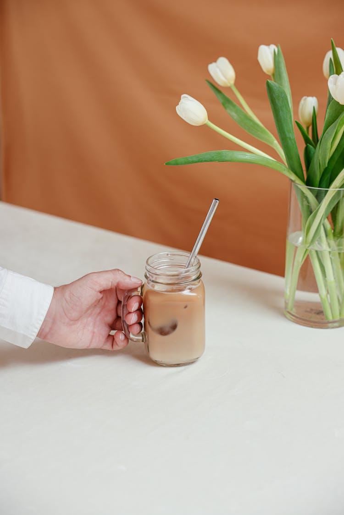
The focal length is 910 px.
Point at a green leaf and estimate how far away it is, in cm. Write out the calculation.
Location: (235, 160)
Edge pixels: (165, 162), (302, 181)
Size in pixels = √((302 - 165)² + (181 - 162)²) = 138 px
Physical size ≈ 16.9 cm
Distance from the camera = focal length · physical size / size in pixels = 910 · 16.9 / 138 = 111.4 cm
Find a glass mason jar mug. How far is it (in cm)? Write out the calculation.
Location: (171, 310)
Edge pixels: (170, 252), (172, 365)
Size in pixels = √((172 - 170)² + (365 - 252)²) = 113 px
Physical size ≈ 13.2 cm
Distance from the camera = focal length · physical size / size in pixels = 910 · 13.2 / 113 = 106.3 cm
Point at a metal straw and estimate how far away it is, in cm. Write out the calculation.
Location: (202, 232)
Edge pixels: (187, 268), (217, 198)
Size in pixels = √((217 - 187)² + (268 - 198)²) = 76 px
Physical size ≈ 8.9 cm
Distance from the camera = focal length · physical size / size in pixels = 910 · 8.9 / 76 = 106.6 cm
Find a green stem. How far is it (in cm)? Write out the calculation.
Location: (329, 278)
Edge pixels: (322, 229), (336, 319)
Size in pixels = √((336 - 322)² + (319 - 229)²) = 91 px
Physical size ≈ 11.7 cm
Distance from the camera = focal length · physical size / size in pixels = 910 · 11.7 / 91 = 117.0 cm
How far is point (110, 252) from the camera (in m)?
1.408
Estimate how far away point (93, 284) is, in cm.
108.8
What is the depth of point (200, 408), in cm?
100.4
